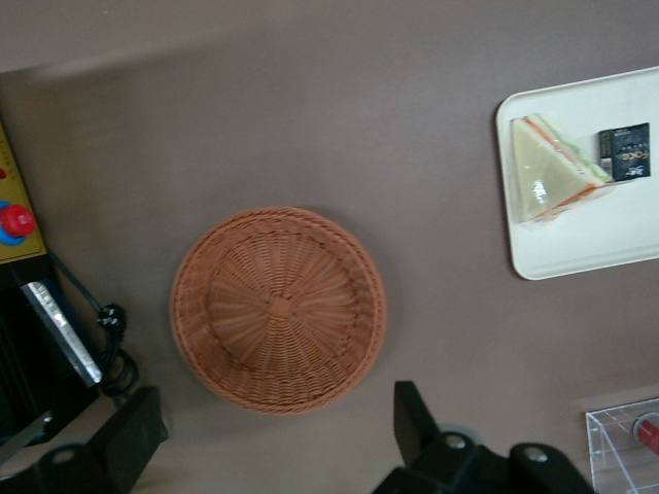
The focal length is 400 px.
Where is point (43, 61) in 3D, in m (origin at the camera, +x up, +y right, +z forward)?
(0.263, -0.398, 0.548)

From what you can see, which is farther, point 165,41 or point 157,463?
point 157,463

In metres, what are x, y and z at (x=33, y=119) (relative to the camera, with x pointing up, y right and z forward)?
(0.187, -0.421, 0.559)

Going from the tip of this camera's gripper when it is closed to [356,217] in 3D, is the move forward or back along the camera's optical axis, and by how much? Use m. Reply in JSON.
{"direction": "forward", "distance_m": 0.416}

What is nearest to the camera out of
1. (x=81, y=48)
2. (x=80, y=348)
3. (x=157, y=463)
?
(x=80, y=348)

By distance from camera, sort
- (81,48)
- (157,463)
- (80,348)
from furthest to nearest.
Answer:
(157,463), (81,48), (80,348)

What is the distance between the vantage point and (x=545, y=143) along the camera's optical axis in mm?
559

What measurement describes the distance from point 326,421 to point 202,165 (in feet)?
1.422

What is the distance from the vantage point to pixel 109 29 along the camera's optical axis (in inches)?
21.34

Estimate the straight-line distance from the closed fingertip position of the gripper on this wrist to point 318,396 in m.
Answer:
0.428

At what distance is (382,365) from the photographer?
2.013 feet

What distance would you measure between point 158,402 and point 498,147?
1.812ft

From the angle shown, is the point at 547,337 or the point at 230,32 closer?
the point at 230,32

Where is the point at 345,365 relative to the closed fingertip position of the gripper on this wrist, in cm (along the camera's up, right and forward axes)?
(-11.0, 3.1, 40.7)

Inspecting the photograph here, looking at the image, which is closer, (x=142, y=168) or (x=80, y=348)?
(x=80, y=348)

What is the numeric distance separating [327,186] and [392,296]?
18.9 centimetres

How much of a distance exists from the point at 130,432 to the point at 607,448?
761mm

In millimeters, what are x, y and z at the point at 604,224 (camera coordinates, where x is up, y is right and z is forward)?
(40, 397, 578)

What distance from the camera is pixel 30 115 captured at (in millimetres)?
558

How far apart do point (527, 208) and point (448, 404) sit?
32.3cm

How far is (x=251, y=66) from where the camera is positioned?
0.549 meters

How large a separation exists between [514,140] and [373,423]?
0.474 m

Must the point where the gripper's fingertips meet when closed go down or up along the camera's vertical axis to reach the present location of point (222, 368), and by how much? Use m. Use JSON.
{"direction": "down", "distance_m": 0.117}

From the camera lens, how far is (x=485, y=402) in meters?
0.623

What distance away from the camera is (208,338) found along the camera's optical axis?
578 millimetres

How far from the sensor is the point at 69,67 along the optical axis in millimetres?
549

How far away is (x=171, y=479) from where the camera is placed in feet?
2.112
